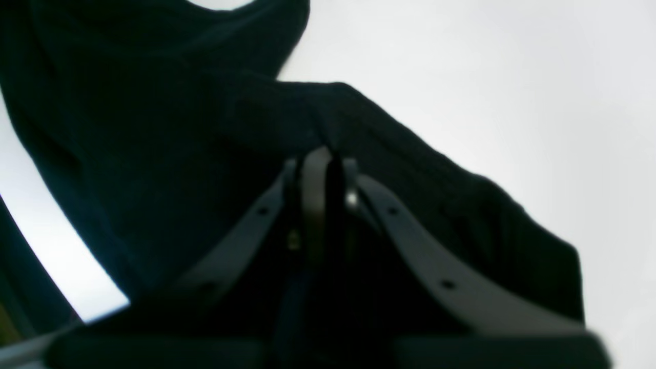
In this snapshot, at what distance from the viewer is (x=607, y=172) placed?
0.545 feet

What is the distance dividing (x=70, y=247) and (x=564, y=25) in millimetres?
366

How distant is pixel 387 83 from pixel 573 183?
0.129 meters

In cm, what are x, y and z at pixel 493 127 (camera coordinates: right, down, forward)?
(10.5, -3.6, 17.8)

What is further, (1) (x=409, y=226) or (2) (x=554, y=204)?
(2) (x=554, y=204)

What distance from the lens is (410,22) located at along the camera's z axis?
0.186 meters

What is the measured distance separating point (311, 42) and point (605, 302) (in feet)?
0.802

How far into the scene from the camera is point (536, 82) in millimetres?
174

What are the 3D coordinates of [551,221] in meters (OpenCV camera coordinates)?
(0.136, 0.022, 0.170)

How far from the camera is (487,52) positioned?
0.179 m

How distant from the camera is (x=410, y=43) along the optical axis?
0.610 feet

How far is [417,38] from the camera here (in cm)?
18.5

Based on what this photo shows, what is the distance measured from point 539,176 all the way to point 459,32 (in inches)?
4.11

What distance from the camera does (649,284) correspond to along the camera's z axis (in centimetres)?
16.0

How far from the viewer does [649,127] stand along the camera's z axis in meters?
0.163

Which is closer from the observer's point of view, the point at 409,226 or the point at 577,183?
the point at 409,226

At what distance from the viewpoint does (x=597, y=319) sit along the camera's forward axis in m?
0.163

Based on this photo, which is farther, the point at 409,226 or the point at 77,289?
the point at 77,289

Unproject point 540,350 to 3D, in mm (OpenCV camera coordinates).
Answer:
(26, 20, 34)

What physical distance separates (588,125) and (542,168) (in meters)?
0.037

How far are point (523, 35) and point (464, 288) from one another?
193 millimetres
